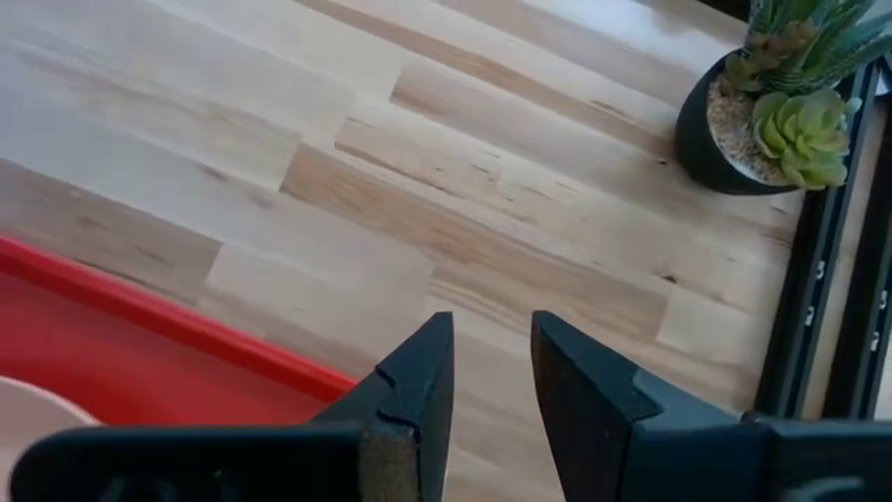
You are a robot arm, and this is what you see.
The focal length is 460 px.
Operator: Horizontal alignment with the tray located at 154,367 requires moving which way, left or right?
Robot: Left.
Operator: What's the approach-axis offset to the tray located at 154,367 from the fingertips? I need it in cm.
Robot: 14.4 cm.
